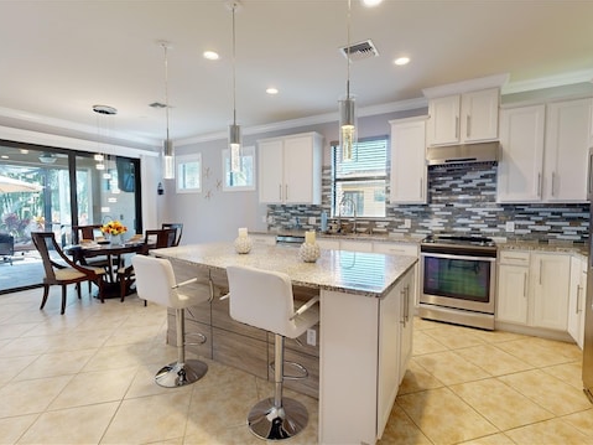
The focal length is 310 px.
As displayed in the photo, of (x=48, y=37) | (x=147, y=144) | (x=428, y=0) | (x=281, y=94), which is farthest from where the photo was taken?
(x=147, y=144)

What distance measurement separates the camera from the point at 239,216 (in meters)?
5.65

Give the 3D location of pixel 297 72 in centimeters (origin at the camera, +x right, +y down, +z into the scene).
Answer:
(2, -150, 312)

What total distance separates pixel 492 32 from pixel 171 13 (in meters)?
2.40

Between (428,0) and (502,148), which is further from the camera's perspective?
(502,148)

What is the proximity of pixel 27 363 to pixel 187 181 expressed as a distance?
4223 millimetres

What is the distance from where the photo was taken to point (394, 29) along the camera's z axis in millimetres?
2336

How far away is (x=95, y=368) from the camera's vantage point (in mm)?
2537

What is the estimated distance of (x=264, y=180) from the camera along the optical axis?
489 cm

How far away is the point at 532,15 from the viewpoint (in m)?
2.15

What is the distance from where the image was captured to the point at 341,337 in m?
1.61

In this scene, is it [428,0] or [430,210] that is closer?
[428,0]

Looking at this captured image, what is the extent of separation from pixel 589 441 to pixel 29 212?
260 inches

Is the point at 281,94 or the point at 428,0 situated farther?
the point at 281,94

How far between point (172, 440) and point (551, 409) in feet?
7.72

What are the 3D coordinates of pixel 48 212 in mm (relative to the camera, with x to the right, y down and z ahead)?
(-3865, -155, 4990)

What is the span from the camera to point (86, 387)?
2.29m

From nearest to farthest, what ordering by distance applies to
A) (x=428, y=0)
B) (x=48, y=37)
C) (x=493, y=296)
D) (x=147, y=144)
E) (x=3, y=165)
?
(x=428, y=0) → (x=48, y=37) → (x=493, y=296) → (x=3, y=165) → (x=147, y=144)

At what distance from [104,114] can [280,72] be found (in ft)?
10.1

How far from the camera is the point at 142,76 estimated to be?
3253 mm

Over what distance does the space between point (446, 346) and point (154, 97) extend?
4.28 m

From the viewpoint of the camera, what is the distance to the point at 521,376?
2.34 m

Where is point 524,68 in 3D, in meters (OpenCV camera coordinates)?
(2.25, -1.51, 2.99)
